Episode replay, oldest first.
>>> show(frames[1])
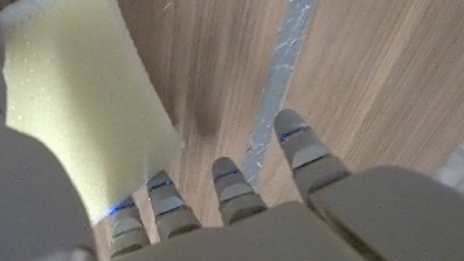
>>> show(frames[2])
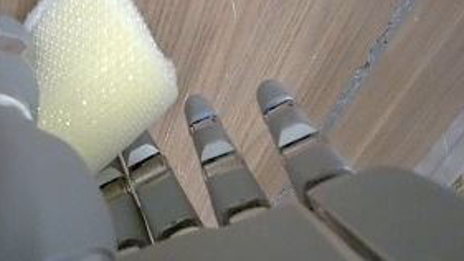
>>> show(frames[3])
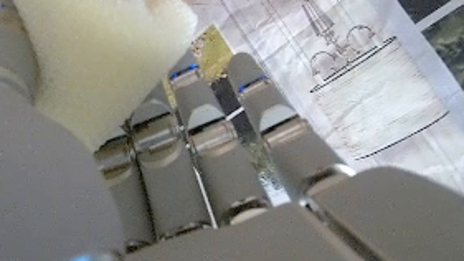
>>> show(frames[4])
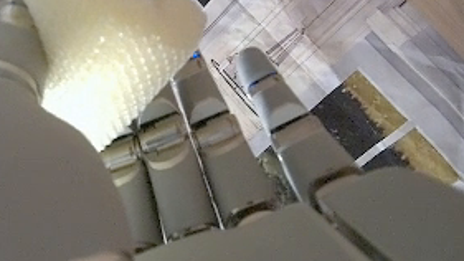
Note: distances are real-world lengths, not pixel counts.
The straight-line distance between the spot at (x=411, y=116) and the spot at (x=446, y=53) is 7.4 cm.
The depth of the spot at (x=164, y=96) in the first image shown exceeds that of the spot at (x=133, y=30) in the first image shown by 3.5 cm.
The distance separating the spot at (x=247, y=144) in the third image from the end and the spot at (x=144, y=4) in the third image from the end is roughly 17.3 cm.
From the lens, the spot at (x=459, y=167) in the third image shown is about 56.5 cm away.
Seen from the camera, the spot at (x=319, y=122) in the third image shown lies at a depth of 58.7 cm.
